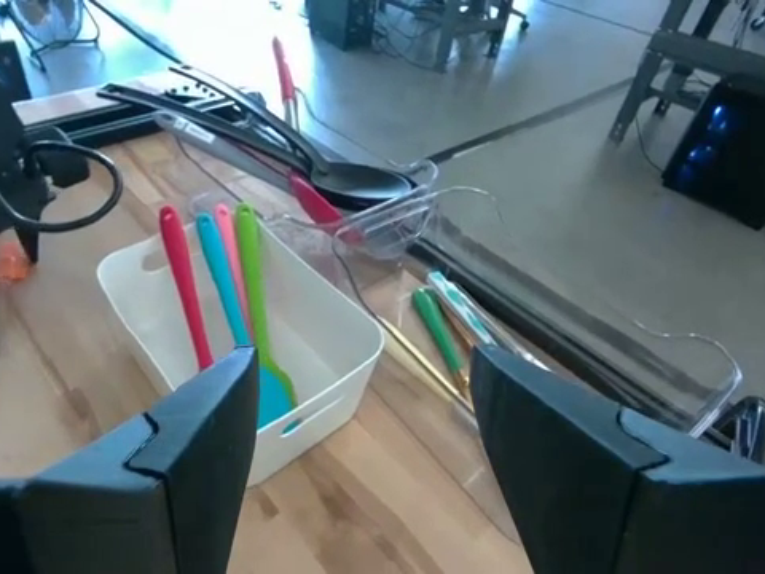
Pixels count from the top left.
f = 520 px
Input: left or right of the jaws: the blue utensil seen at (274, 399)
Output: left
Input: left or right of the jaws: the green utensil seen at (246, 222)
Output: left
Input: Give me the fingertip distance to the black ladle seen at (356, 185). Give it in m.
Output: 0.385
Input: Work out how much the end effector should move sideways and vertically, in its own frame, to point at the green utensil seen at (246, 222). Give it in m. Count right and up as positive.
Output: [-0.080, -0.050]
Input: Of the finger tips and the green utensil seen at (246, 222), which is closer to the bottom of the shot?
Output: the finger tips
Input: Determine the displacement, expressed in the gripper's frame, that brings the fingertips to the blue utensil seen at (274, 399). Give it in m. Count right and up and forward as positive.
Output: [-0.049, -0.153, 0.222]
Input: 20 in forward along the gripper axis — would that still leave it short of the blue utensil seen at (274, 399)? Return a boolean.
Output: false
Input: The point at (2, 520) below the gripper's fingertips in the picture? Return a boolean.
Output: true
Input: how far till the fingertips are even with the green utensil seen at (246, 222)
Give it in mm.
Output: 329
